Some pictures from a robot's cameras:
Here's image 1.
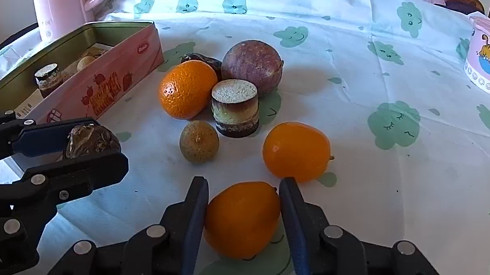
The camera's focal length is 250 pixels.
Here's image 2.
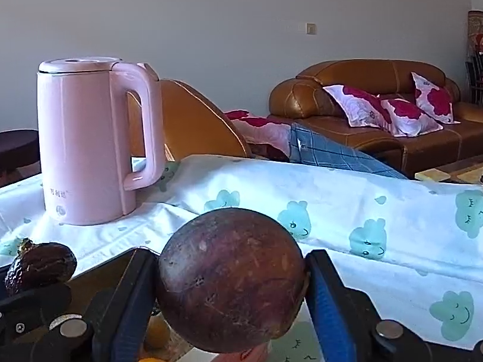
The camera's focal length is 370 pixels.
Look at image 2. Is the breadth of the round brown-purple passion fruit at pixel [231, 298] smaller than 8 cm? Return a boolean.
True
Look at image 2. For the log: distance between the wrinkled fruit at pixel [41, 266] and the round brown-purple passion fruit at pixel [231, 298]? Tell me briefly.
Somewhere around 11.5 cm.
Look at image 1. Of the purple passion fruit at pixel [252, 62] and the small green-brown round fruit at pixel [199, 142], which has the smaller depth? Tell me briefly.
I'd say the small green-brown round fruit.
